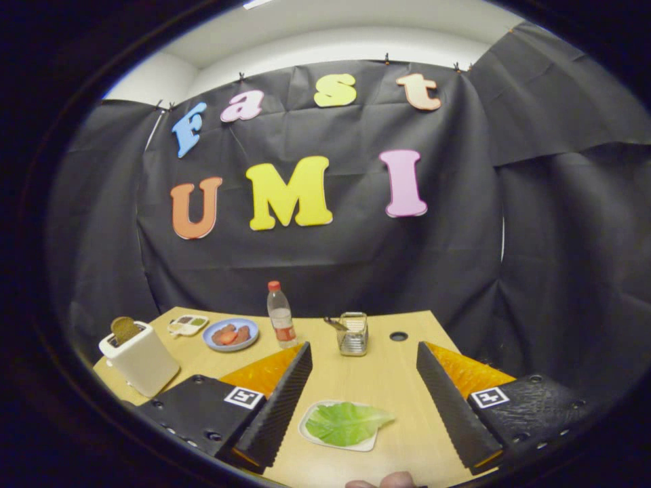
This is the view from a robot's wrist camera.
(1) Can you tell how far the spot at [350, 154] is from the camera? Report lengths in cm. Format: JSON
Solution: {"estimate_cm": 80.7}
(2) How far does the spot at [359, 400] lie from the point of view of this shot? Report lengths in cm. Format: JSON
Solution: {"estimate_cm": 33.1}
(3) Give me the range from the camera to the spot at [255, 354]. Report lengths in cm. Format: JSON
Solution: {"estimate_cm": 53.0}
